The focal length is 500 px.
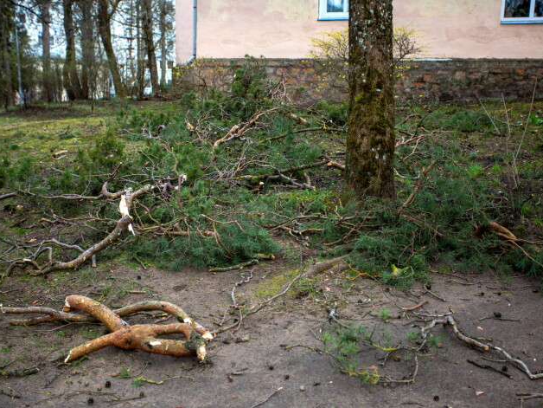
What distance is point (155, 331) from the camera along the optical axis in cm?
337

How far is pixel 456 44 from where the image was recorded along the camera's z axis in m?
11.4

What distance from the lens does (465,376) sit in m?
3.02

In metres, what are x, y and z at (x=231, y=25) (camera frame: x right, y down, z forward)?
(-0.97, -4.30, 12.12)

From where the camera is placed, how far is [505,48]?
1128 cm

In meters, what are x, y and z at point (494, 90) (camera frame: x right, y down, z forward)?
(5.03, -2.56, 11.38)

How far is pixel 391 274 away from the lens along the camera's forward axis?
4.30 meters

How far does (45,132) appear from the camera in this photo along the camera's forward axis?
1100 centimetres

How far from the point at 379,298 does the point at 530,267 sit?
1.51 m

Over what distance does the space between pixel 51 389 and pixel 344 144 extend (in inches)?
236

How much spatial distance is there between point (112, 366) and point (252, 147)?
4.41 m

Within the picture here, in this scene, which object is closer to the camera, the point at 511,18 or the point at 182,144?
the point at 182,144

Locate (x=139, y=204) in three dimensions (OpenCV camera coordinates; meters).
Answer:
(-1.43, 0.01, 5.44)

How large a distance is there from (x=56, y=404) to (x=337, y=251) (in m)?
2.79

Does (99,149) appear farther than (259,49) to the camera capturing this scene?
No

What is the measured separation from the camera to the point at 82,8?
21.3 m

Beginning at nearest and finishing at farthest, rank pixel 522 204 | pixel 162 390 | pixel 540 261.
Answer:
1. pixel 162 390
2. pixel 540 261
3. pixel 522 204

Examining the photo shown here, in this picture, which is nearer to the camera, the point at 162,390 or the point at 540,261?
the point at 162,390

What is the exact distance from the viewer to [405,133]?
25.0ft

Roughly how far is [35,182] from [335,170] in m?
4.06

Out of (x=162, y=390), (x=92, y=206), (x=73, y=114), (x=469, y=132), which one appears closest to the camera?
(x=162, y=390)

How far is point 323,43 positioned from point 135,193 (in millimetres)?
7272

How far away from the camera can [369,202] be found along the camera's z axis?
5.11 metres
